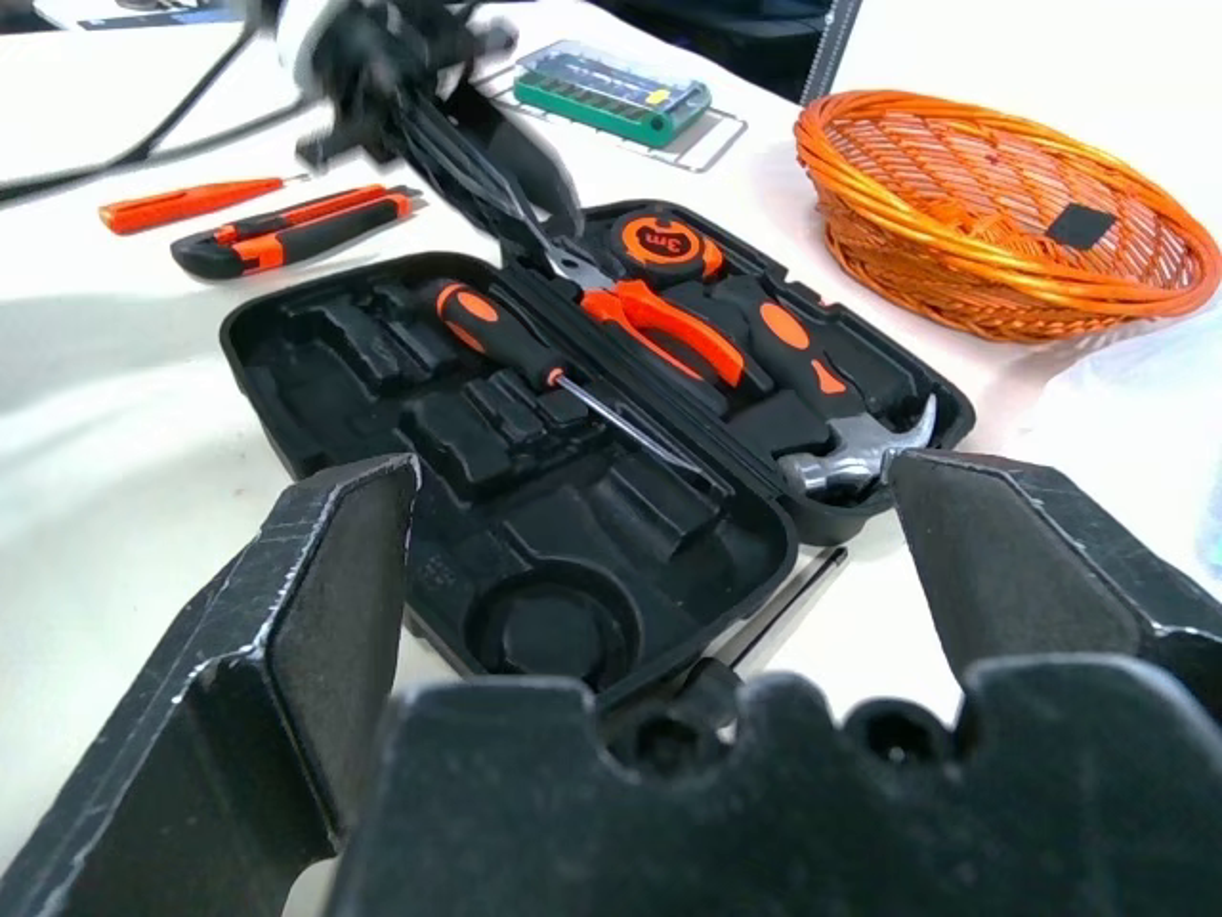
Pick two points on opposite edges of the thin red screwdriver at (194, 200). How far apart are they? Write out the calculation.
Actual size ≈ 10.5 cm
Endpoints: (105, 223), (281, 179)
Size in pixels = √((281 − 105)² + (223 − 179)²) = 181 px
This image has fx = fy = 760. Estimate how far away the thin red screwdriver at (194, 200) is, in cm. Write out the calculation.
Distance from the camera = focal length × actual size / size in pixels = 760 × 10.5 / 181 = 44.1 cm
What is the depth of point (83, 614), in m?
0.237
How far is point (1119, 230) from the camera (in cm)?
48.0
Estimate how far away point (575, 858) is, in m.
0.039
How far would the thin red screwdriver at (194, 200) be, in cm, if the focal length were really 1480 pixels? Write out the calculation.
Distance from the camera = focal length × actual size / size in pixels = 1480 × 10.5 / 181 = 85.9 cm
